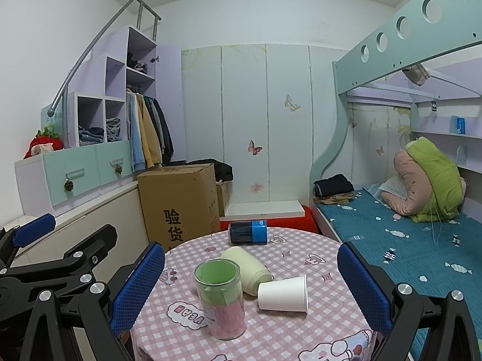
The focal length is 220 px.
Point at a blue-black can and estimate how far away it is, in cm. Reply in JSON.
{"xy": [248, 232], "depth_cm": 60.2}
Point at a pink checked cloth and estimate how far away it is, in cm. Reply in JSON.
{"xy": [277, 347], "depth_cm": 26.8}
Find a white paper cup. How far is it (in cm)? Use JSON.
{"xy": [282, 294], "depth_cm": 33.1}
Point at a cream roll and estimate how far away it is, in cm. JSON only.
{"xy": [248, 267], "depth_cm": 40.2}
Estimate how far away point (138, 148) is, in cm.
130.7
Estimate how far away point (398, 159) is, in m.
1.42
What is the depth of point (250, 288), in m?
0.38
